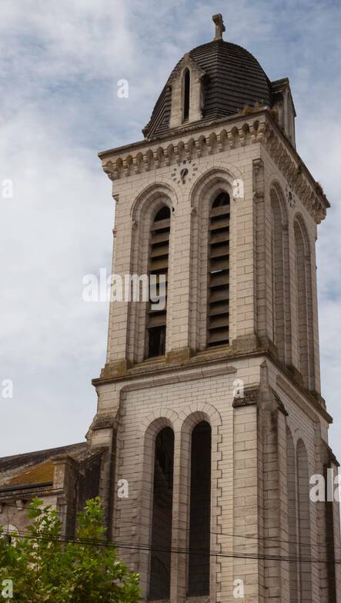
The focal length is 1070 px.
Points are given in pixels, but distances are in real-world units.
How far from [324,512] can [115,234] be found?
1106cm

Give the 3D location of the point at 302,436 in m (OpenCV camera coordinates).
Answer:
(3.99, 4.07, 32.28)

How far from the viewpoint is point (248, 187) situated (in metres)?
33.4

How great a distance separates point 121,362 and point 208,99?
10.3 metres

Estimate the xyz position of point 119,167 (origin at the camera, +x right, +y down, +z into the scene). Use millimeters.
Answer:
(-1724, -4552, 36226)

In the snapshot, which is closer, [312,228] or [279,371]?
[279,371]

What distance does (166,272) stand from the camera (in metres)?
33.8

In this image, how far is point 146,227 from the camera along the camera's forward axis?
35.0 metres

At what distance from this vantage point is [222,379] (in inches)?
1181

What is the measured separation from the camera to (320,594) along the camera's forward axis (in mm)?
30975

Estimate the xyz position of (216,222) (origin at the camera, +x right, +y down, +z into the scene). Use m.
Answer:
(1.45, -2.49, 33.82)

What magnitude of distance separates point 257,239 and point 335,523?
889 centimetres

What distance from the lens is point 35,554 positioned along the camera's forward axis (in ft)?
67.8

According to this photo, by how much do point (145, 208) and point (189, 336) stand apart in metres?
5.84

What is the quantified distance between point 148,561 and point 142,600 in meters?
1.09

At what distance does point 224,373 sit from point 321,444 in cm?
517

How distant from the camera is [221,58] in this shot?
38350mm

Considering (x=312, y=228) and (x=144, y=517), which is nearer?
(x=144, y=517)

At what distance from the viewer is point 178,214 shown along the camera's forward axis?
34.2 metres

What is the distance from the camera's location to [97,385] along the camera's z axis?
32.0 m

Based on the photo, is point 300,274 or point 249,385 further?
point 300,274
